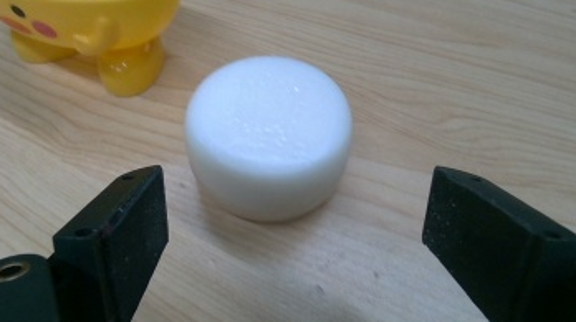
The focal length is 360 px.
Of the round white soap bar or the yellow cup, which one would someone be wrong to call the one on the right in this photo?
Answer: the yellow cup
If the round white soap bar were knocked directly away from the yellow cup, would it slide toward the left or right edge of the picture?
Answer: right
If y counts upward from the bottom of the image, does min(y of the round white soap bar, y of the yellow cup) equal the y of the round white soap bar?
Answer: yes
